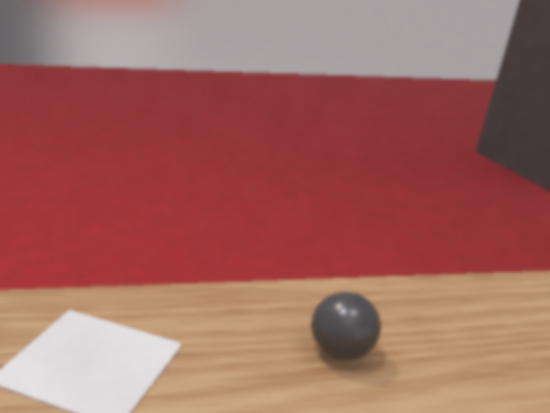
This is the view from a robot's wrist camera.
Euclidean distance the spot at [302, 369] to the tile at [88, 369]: 13.6 cm
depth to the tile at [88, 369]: 35.3 cm
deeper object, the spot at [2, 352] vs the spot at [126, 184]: the spot at [126, 184]
